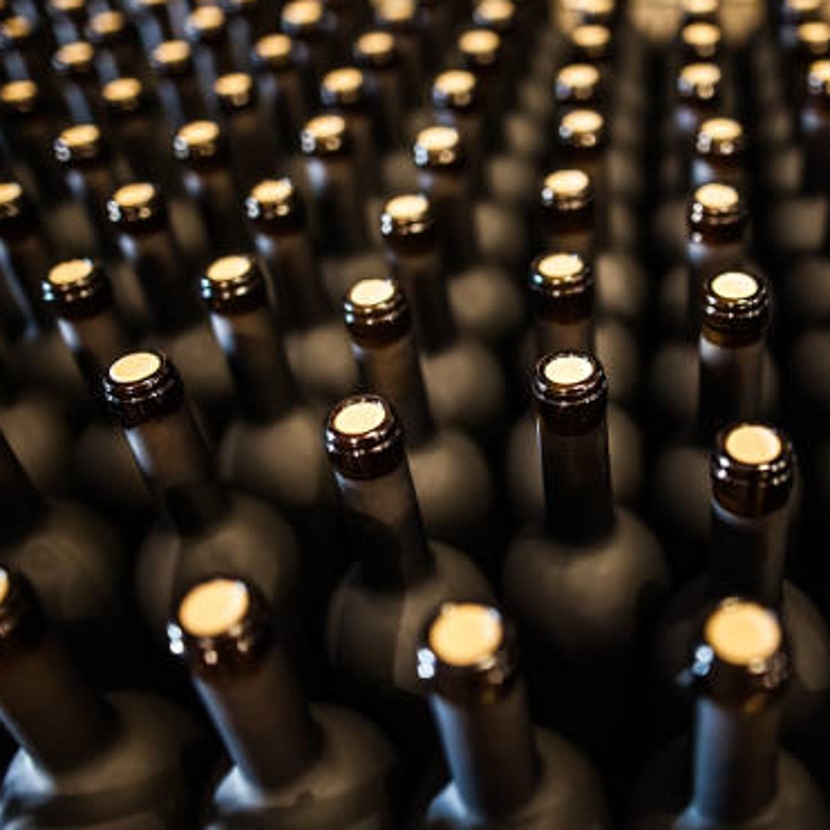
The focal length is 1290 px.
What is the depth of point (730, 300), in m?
0.522
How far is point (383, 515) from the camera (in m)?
0.504
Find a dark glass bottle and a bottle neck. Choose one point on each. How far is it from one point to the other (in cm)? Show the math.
Dark glass bottle: at (582, 562), depth ≈ 56.3 cm
Bottle neck: at (262, 719), depth ≈ 43.8 cm
Offset in the image plane ≈ 11.4 cm
Depth offset = 56.3 - 43.8 = 12.5 cm
Straight-line distance = sqrt(offset in the image plane^2 + depth offset^2) = sqrt(11.4^2 + 12.5^2) = 16.9 cm
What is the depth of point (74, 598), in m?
0.586
